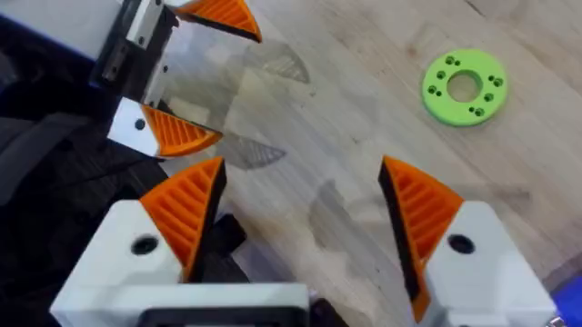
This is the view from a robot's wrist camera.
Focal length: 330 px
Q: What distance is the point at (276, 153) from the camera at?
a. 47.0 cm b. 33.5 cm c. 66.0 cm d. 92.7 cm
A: a
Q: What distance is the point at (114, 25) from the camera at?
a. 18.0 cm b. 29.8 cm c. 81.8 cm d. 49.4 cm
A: b
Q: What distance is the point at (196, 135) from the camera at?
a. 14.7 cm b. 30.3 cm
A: b
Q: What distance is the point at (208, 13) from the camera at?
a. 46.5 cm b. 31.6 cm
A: b
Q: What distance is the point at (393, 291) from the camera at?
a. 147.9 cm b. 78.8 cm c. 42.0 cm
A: c
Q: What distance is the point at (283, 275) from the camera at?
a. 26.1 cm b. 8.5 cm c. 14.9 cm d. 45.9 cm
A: d
